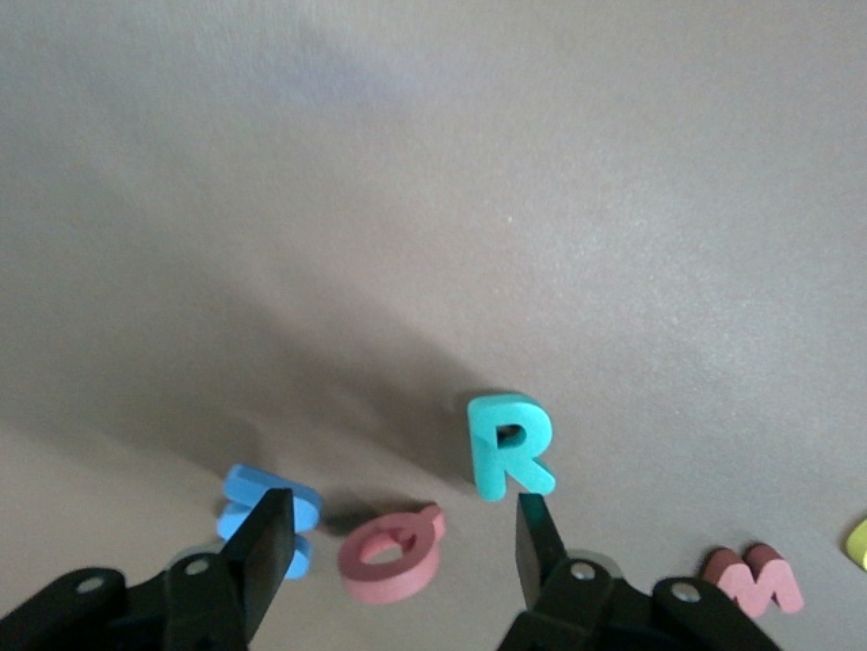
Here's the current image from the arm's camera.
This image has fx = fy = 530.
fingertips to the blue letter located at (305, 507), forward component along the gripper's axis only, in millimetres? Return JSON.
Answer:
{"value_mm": 5}
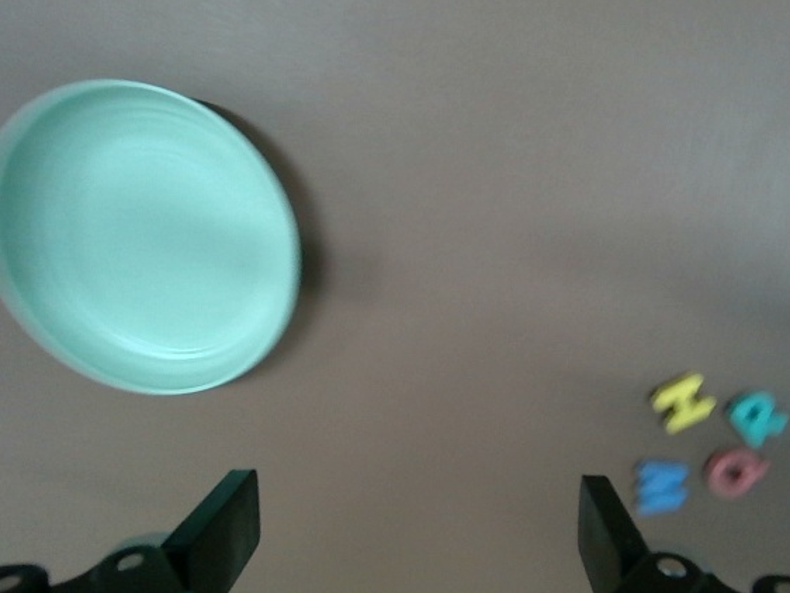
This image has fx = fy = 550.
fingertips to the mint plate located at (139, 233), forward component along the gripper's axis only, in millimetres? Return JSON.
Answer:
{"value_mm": 202}
